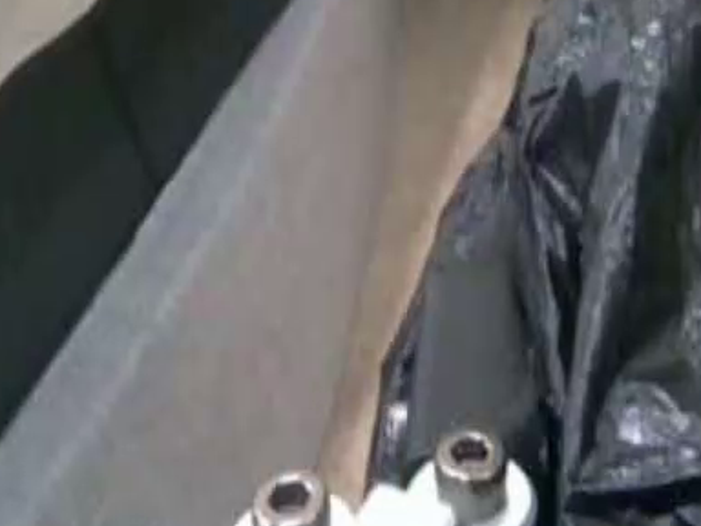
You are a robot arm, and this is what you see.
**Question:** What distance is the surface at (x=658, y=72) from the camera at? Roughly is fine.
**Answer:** 11 centimeters

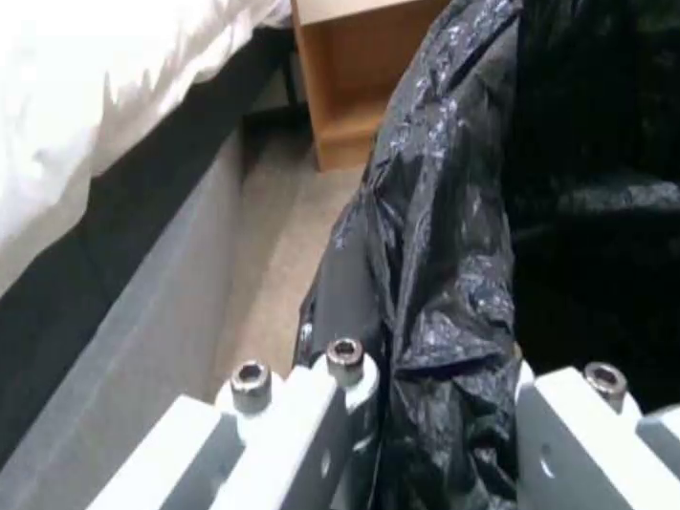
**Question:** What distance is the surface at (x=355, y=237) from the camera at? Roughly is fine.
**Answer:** 12 centimeters

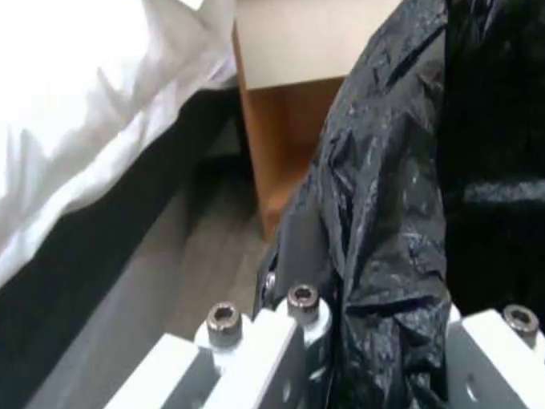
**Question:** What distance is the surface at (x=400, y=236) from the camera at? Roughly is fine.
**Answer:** 10 centimeters

